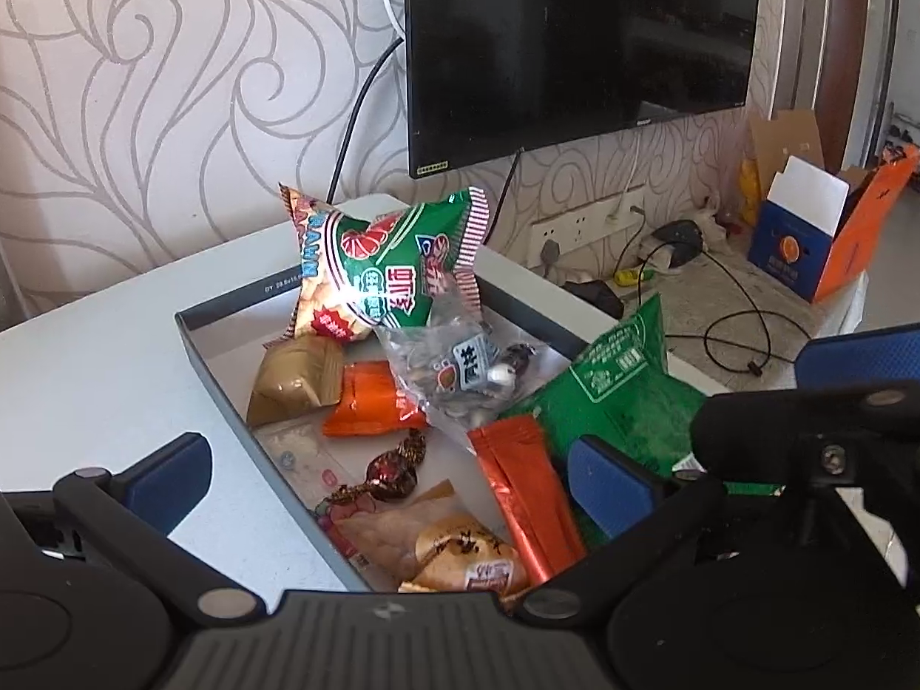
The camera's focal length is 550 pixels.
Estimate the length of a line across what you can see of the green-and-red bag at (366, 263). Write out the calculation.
Real size ≈ 10.4 cm
Edges: (301, 263), (472, 265)
Size in the image = √((472 - 301)² + (265 - 263)²) = 171 px
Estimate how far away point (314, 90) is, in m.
0.575
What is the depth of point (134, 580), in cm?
6.3
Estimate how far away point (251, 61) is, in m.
0.519
